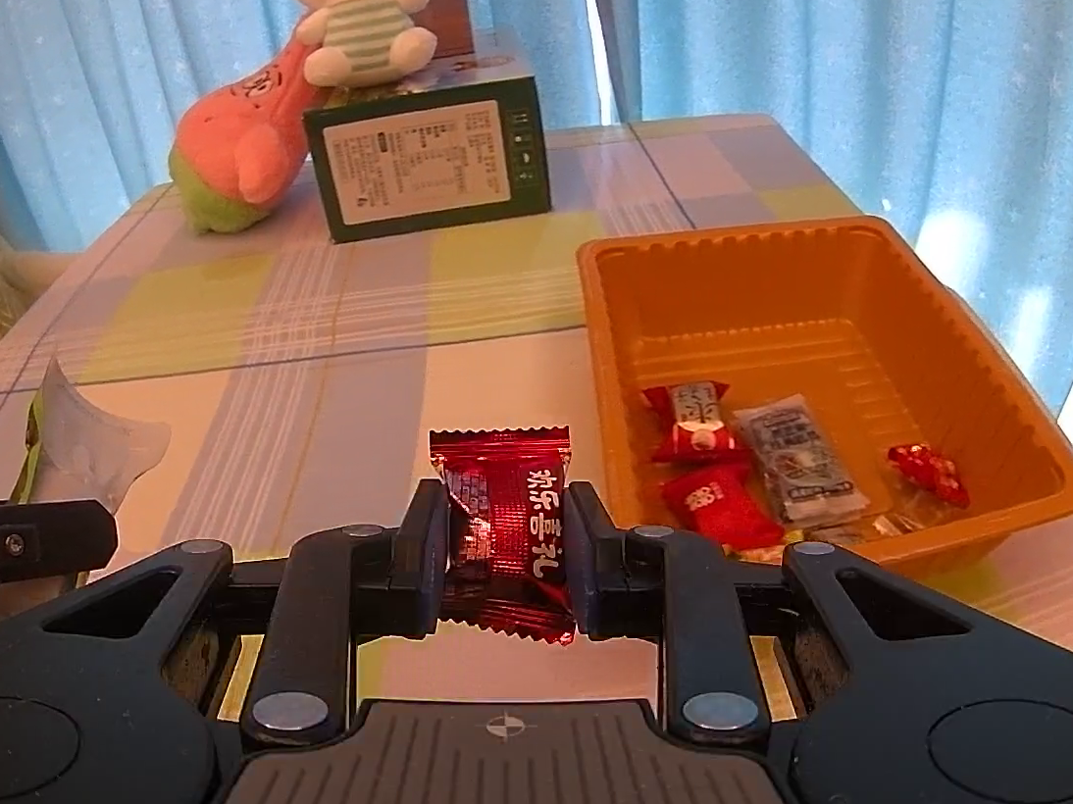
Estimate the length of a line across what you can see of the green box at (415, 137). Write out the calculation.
True size ≈ 20.5 cm
Edge pixels: (310, 154), (541, 118)
Size in the image = √((541 - 310)² + (154 - 118)²) = 234 px
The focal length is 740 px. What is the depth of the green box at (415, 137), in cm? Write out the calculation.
Depth = focal length × true size / size in the image = 740 × 20.5 / 234 = 64.8 cm
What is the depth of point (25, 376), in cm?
55.5
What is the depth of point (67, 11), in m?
1.037
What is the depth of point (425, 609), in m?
0.091
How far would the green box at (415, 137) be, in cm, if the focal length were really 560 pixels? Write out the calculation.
Depth = focal length × true size / size in the image = 560 × 20.5 / 234 = 49.1 cm
